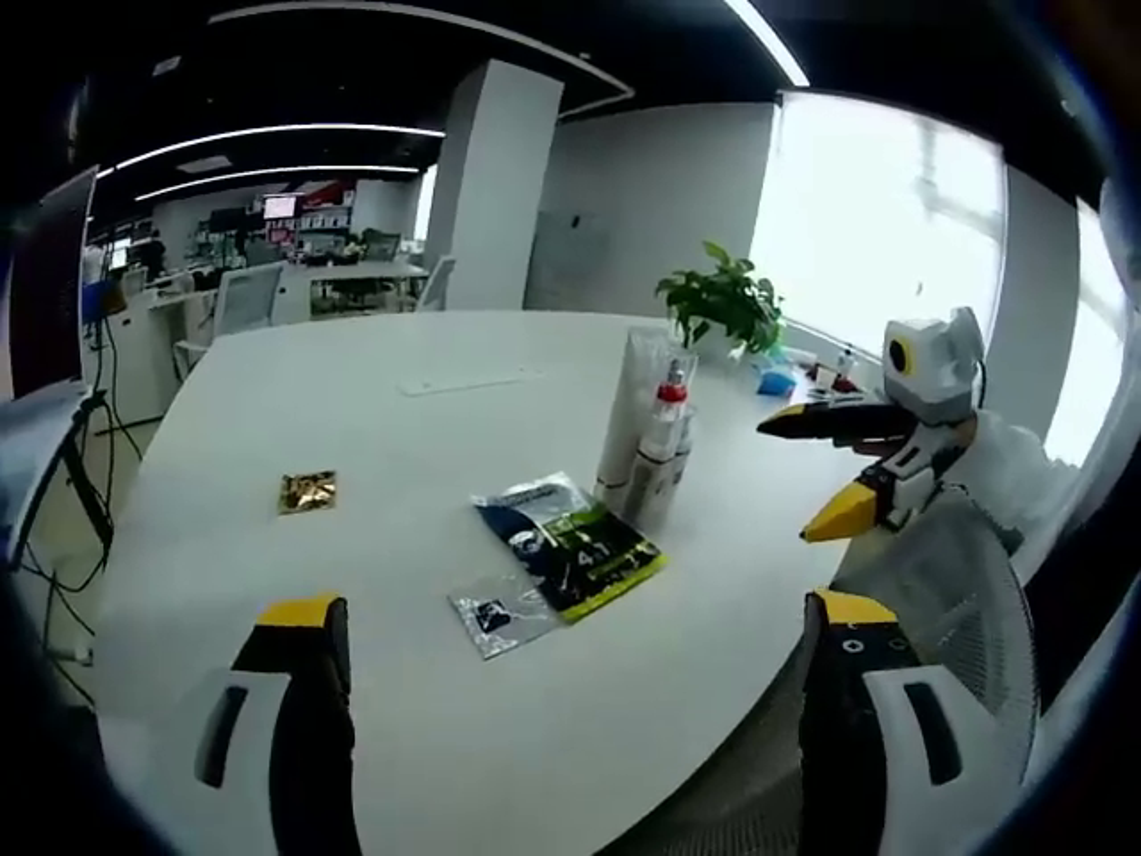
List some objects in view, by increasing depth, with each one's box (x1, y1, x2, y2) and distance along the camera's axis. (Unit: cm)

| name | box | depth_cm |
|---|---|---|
| small silver packet | [447, 574, 565, 660] | 24.9 |
| gold foil packet | [278, 471, 337, 515] | 30.8 |
| white plastic tube | [594, 326, 677, 514] | 31.5 |
| clear bottle with red cap | [624, 360, 688, 528] | 33.5 |
| blue plastic object | [758, 369, 797, 398] | 88.9 |
| green potted plant | [656, 241, 783, 358] | 98.3 |
| gray mesh chair | [415, 257, 456, 312] | 189.4 |
| gray mesh chair | [362, 228, 401, 262] | 306.4 |

